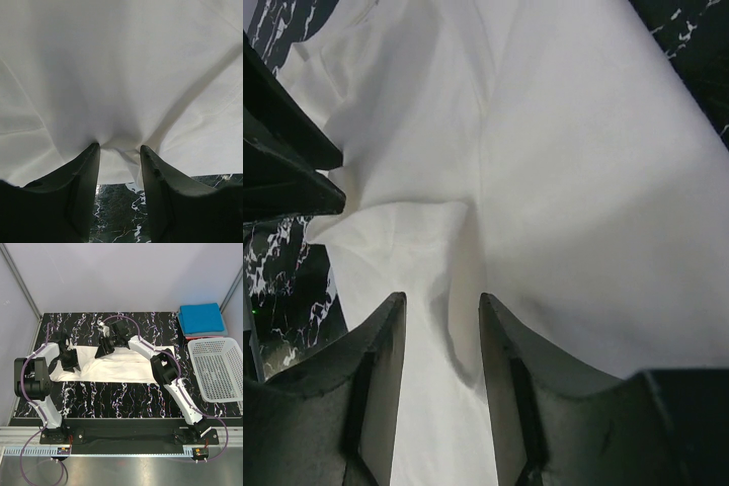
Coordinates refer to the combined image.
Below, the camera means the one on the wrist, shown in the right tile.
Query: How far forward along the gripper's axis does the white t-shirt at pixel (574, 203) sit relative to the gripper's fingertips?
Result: Looks like 2.5 centimetres.
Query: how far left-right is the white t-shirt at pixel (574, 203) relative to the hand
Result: It's 4.9 centimetres right.
